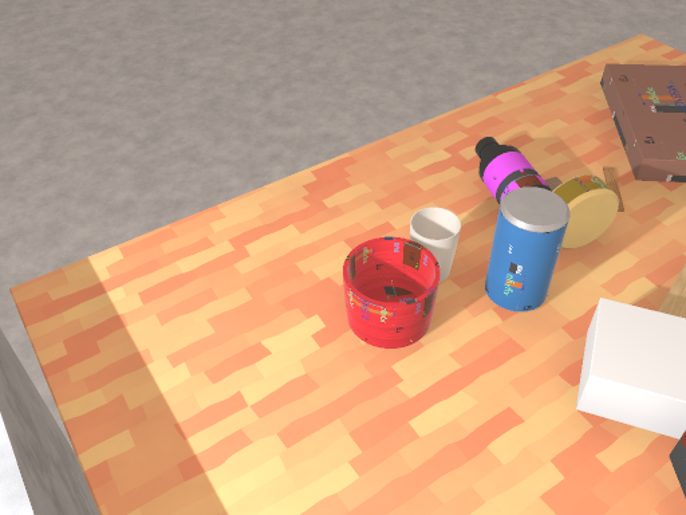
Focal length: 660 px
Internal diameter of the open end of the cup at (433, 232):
5.1 cm
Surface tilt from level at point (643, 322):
0°
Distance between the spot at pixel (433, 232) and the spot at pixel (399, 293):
8.0 cm
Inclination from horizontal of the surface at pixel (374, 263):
87°
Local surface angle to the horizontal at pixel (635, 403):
90°
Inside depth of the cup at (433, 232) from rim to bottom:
6.4 cm
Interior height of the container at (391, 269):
6.7 cm
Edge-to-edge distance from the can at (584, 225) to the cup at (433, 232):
10.5 cm
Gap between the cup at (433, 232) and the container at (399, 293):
0.9 cm
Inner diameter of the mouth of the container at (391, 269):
8.7 cm
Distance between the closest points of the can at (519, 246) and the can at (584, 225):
3.6 cm
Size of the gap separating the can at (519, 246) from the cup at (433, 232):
3.6 cm
